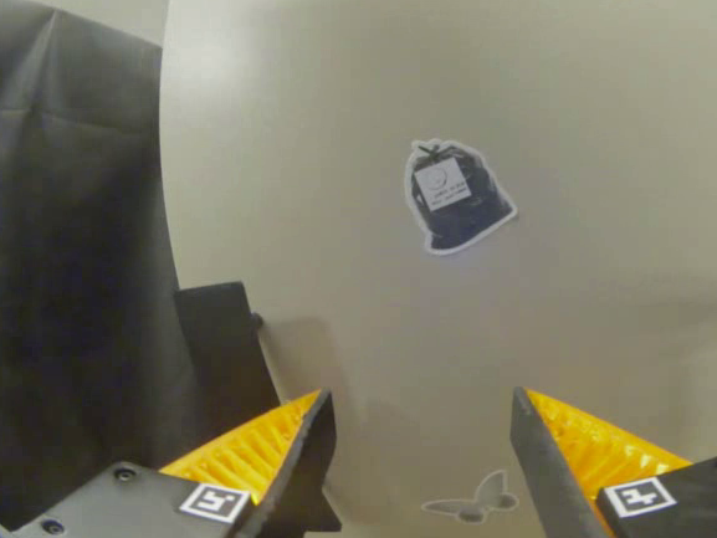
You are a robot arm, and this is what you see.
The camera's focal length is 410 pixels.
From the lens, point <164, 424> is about 28.3 inches away.
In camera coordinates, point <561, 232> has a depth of 6.1 inches.
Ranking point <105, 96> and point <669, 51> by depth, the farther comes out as point <105, 96>.
